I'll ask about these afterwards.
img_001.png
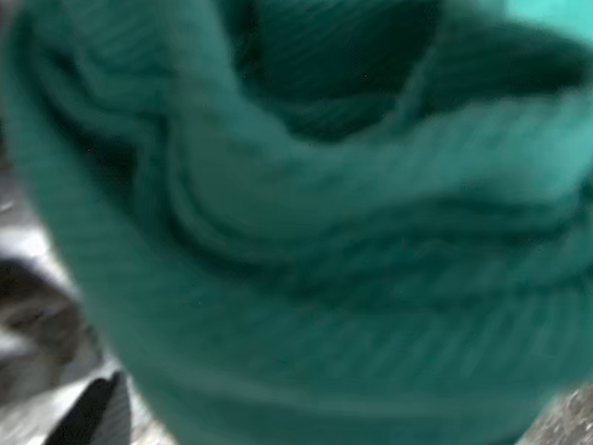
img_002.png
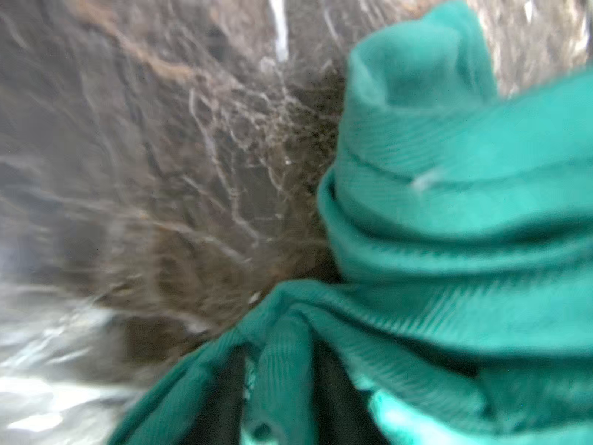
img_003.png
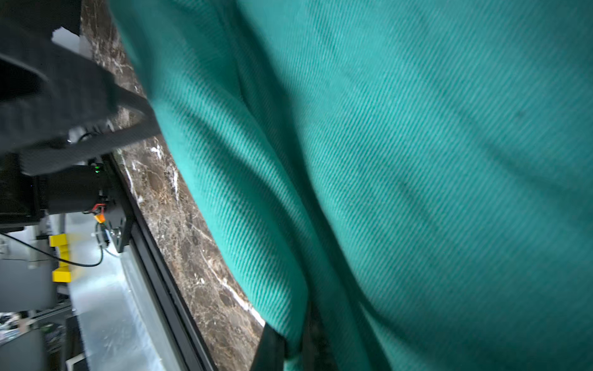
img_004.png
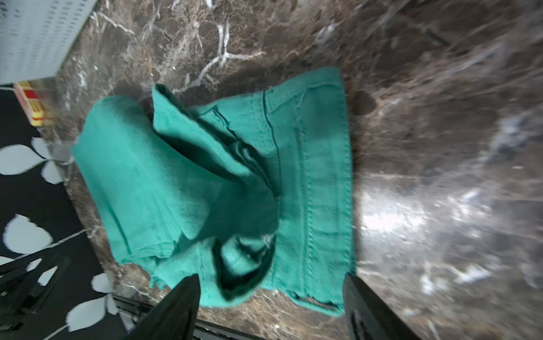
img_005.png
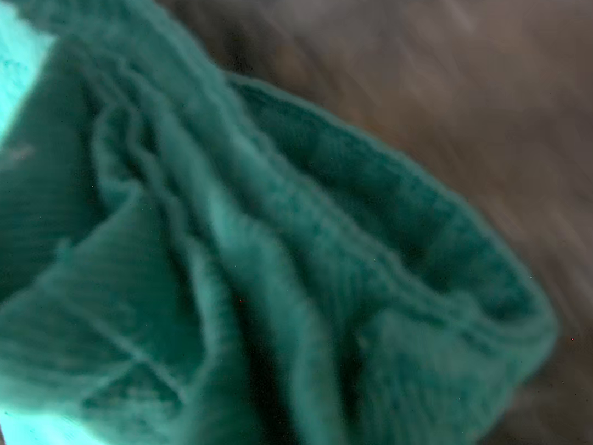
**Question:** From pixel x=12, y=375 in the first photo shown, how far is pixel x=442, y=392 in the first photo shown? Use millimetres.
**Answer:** The estimated distance from pixel x=442, y=392 in the first photo shown to pixel x=12, y=375 in the first photo shown is 77 millimeters.

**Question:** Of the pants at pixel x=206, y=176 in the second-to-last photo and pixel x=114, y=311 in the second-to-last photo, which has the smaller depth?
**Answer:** Between the pants at pixel x=206, y=176 in the second-to-last photo and pixel x=114, y=311 in the second-to-last photo, the one closer to the camera is the pants at pixel x=206, y=176 in the second-to-last photo.

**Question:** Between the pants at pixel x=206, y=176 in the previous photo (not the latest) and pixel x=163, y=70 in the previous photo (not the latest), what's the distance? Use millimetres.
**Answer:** Going straight from the pants at pixel x=206, y=176 in the previous photo (not the latest) to pixel x=163, y=70 in the previous photo (not the latest) covers 156 millimeters.

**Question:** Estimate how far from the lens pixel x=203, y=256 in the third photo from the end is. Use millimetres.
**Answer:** The depth of pixel x=203, y=256 in the third photo from the end is 178 millimeters.

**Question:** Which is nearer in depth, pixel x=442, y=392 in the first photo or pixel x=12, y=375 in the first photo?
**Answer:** In the depth comparison of pixel x=442, y=392 in the first photo and pixel x=12, y=375 in the first photo, the closer one is pixel x=442, y=392 in the first photo.

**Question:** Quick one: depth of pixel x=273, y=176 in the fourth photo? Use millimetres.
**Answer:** Pixel x=273, y=176 in the fourth photo sits 169 millimeters from the camera.

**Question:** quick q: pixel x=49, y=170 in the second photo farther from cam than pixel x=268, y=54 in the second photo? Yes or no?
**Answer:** no

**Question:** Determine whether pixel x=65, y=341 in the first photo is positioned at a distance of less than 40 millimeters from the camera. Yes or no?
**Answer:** no

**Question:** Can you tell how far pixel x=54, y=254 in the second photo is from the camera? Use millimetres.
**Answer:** The distance from the camera to pixel x=54, y=254 in the second photo comes out to 70 millimeters.

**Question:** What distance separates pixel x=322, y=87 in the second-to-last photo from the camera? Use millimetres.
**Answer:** From where the picture was taken, pixel x=322, y=87 in the second-to-last photo is about 135 millimeters away.

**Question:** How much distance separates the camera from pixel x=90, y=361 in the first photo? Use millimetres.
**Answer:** The depth at pixel x=90, y=361 in the first photo is 106 millimeters.

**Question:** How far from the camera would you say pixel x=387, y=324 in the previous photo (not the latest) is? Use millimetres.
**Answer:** The depth of pixel x=387, y=324 in the previous photo (not the latest) is 63 millimeters.

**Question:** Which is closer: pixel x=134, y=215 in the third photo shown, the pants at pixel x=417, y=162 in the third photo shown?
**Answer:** Depth-wise, of pixel x=134, y=215 in the third photo shown and the pants at pixel x=417, y=162 in the third photo shown, the nearer is the pants at pixel x=417, y=162 in the third photo shown.

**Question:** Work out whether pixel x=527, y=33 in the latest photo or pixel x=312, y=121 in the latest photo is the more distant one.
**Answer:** Out of pixel x=527, y=33 in the latest photo and pixel x=312, y=121 in the latest photo, the one further from the camera is pixel x=312, y=121 in the latest photo.

